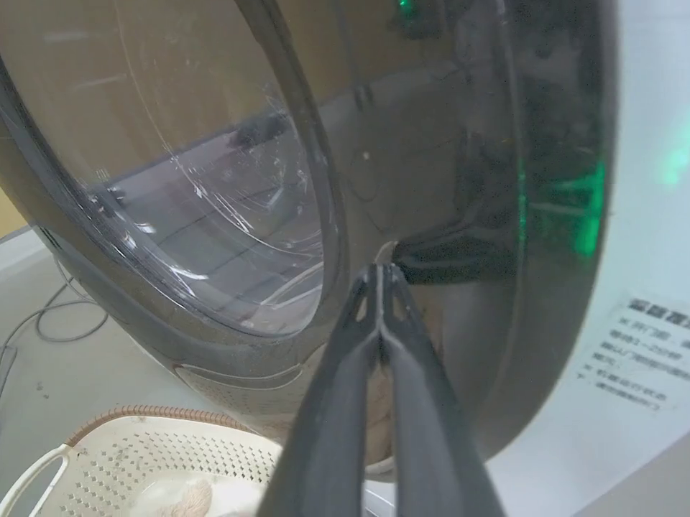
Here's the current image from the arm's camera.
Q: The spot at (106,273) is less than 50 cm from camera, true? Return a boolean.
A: true
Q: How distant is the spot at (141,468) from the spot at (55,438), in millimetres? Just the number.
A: 211
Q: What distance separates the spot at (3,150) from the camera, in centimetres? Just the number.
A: 32.5
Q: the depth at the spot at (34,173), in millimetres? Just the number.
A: 335
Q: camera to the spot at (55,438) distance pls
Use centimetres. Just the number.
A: 59.8
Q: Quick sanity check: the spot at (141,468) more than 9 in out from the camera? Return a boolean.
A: true
